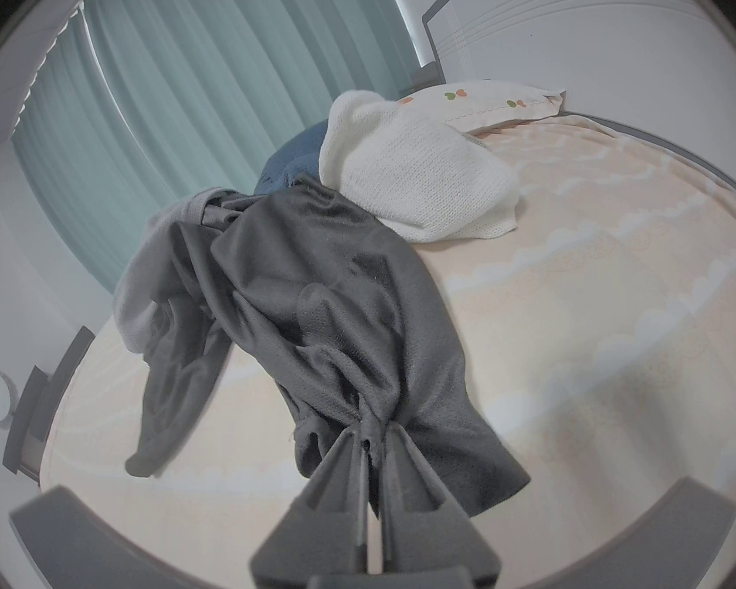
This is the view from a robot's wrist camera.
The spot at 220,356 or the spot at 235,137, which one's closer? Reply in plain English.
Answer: The spot at 220,356, by the look of it.
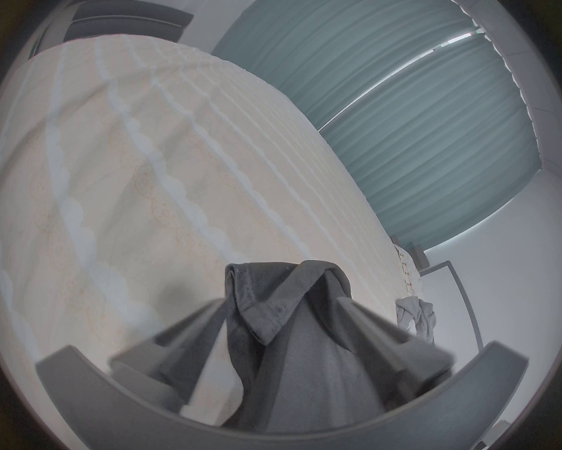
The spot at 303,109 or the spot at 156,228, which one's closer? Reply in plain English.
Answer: The spot at 156,228, by the look of it.
